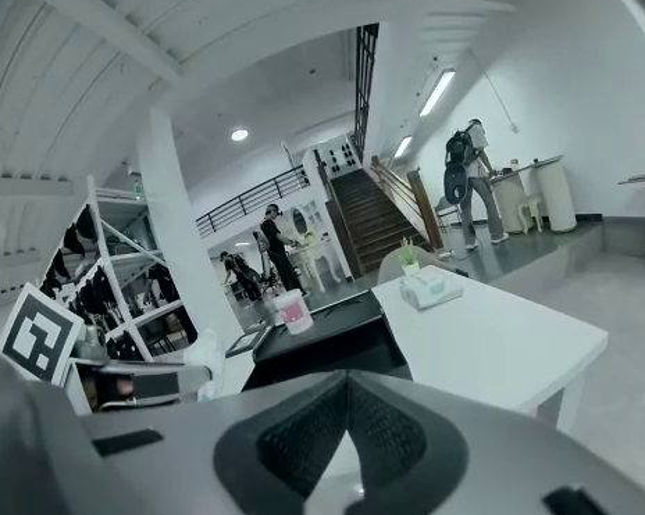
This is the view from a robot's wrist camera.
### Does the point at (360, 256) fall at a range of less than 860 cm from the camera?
Yes

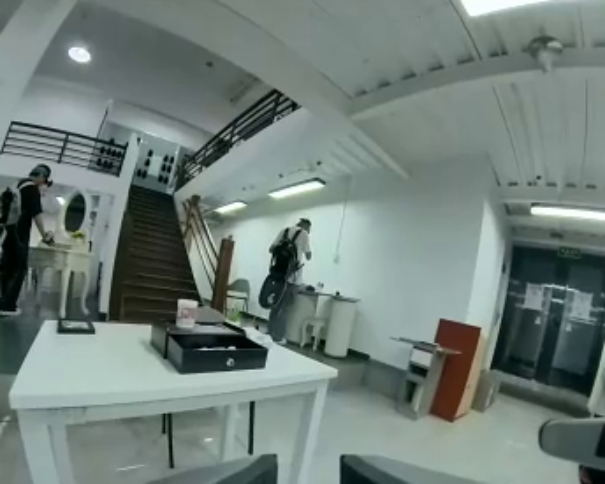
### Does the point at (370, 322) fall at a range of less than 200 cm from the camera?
No

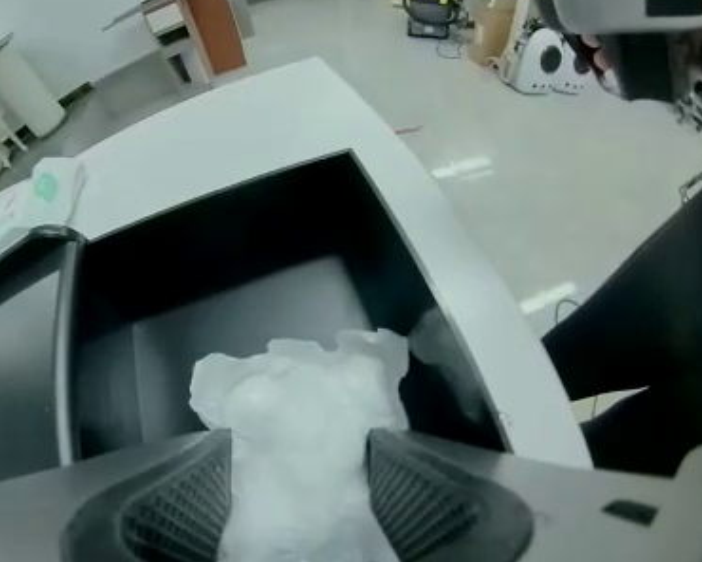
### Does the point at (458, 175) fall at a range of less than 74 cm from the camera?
No

